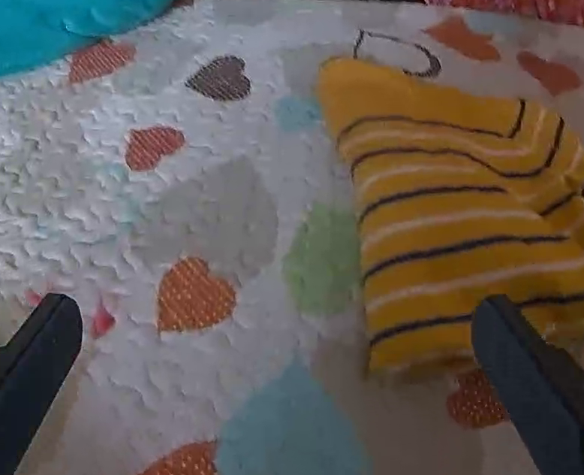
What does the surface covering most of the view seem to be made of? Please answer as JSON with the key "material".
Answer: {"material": "quilted fabric"}
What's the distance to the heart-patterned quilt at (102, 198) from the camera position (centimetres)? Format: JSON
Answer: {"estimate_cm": 37}
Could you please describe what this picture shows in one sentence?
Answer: A folded yellow cloth item with dark and white stripes lies on a pale quilted cover printed with colourful hearts and other shapes, with dark gripper fingers at the lower edges.
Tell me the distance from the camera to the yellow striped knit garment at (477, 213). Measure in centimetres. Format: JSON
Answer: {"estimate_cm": 27}
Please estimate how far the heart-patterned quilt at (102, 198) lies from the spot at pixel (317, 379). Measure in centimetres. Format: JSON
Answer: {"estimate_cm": 23}
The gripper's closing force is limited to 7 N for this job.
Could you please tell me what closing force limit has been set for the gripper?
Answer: 7 N
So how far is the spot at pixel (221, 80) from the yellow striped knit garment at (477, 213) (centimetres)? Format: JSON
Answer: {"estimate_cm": 32}
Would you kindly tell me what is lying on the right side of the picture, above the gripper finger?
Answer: It is a folded piece of striped yellow fabric, possibly a garment.
